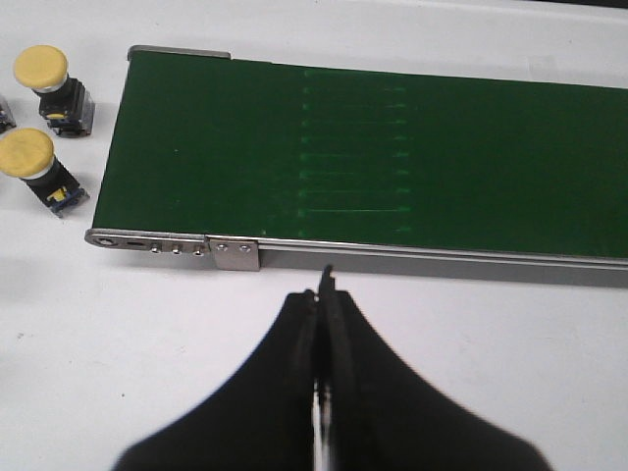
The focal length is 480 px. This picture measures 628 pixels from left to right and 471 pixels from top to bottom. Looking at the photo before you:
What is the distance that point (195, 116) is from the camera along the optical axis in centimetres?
36.1

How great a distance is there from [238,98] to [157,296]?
0.545ft

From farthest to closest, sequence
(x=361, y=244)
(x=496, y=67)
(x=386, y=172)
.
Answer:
(x=496, y=67) → (x=386, y=172) → (x=361, y=244)

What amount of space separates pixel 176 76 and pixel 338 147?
13.7 centimetres

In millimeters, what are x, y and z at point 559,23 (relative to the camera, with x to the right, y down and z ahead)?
(264, -205, 522)

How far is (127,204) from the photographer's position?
330 mm

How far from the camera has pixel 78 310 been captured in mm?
367

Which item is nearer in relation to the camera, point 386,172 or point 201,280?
point 386,172

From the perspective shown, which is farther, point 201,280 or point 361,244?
point 201,280

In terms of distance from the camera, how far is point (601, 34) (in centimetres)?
52.1

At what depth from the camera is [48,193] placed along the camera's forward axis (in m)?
0.363

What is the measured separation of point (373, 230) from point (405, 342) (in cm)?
10.4

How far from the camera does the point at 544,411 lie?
364 mm

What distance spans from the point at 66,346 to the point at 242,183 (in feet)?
0.584

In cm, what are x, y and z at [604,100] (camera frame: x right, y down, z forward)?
(23.6, -9.2, 39.5)

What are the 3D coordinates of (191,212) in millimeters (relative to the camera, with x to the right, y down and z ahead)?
(-84, -1, 331)

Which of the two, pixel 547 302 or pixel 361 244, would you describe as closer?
pixel 361 244

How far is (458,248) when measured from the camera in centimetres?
33.4

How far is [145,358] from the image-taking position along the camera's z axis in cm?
35.8

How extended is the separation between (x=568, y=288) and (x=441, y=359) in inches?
5.03

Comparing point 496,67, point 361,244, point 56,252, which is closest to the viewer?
point 361,244

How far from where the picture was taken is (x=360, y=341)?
8.3cm

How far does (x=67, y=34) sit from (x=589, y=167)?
1.560 feet
